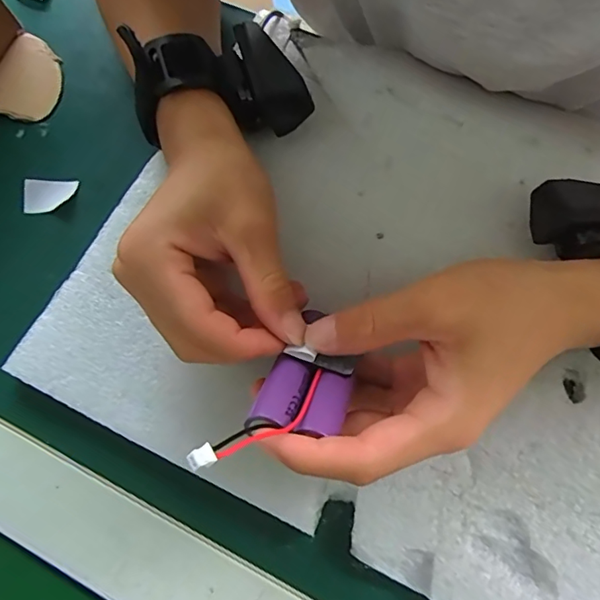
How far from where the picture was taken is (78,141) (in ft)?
1.055

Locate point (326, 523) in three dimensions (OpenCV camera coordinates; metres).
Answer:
(0.013, 0.106, 0.246)

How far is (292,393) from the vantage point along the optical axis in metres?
0.203

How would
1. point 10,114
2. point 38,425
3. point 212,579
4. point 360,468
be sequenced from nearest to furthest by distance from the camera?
point 360,468 → point 212,579 → point 38,425 → point 10,114

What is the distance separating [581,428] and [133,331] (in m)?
0.231

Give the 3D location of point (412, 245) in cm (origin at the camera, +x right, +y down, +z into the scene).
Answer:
(6.4, -3.1, 27.4)

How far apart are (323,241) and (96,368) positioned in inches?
5.28

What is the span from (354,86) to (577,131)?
0.450ft

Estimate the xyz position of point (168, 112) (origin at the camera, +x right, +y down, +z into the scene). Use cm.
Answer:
(-6.9, -9.9, 26.0)

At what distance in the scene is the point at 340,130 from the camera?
11.59 inches

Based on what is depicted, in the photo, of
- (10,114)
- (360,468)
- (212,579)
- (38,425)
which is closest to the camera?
(360,468)

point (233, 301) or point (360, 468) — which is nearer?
point (360, 468)

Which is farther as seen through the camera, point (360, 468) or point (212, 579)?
point (212, 579)

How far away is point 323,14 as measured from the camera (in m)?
0.335

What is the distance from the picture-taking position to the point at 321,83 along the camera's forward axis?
30.5 centimetres

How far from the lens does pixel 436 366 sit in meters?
0.191

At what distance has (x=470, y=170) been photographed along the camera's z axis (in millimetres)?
280

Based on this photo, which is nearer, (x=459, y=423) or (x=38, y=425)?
(x=459, y=423)

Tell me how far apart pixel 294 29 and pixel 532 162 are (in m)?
0.185

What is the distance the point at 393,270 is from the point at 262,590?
166 millimetres

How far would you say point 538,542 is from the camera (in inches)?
8.88

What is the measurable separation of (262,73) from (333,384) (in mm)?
174

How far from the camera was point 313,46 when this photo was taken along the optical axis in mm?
315
